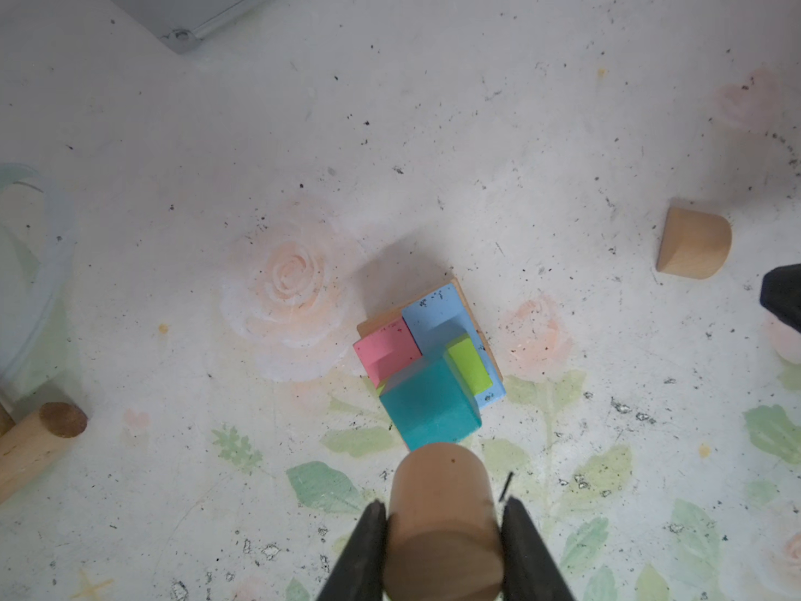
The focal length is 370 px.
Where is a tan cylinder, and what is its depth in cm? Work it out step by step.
Pixel: (444, 569)
Edge pixels: (388, 529), (499, 540)
Apparent size = √((499 − 388)² + (540 − 529)²) = 112 px
Real size ≈ 2.6 cm
Distance = focal length × real size / apparent size = 370 × 2.6 / 112 = 8.6 cm
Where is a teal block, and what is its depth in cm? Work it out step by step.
Pixel: (426, 399)
Edge pixels: (395, 426), (465, 384)
Apparent size = √((465 − 395)² + (426 − 384)²) = 82 px
Real size ≈ 3.1 cm
Distance = focal length × real size / apparent size = 370 × 3.1 / 82 = 14.0 cm
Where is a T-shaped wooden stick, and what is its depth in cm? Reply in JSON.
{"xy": [34, 442], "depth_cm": 21.0}
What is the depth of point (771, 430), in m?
0.232
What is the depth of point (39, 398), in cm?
23.4
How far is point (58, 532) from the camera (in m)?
0.244
